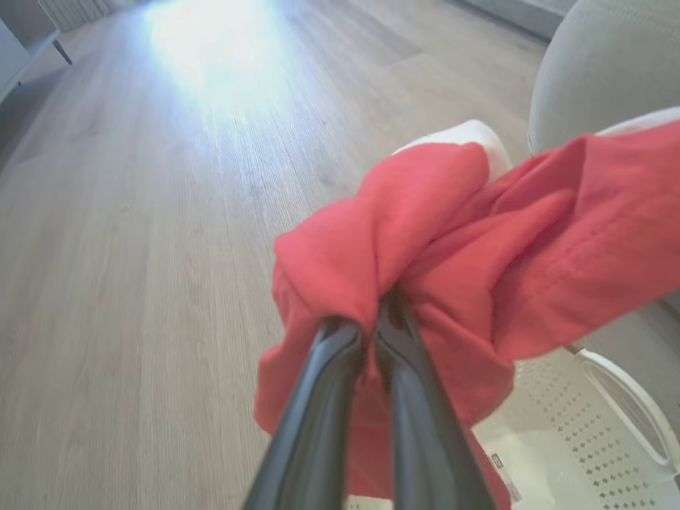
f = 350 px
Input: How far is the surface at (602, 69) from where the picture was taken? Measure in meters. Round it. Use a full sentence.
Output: The surface at (602, 69) lies at roughly 0.35 m from the camera.
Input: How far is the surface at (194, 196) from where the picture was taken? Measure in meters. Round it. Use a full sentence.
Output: The surface at (194, 196) lies at roughly 0.91 m from the camera.
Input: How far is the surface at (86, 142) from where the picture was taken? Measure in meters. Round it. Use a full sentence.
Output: The surface at (86, 142) lies at roughly 1.30 m from the camera.
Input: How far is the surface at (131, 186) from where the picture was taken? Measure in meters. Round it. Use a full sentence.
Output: The surface at (131, 186) lies at roughly 1.03 m from the camera.
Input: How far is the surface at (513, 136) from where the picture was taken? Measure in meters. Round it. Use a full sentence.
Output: The surface at (513, 136) lies at roughly 0.76 m from the camera.
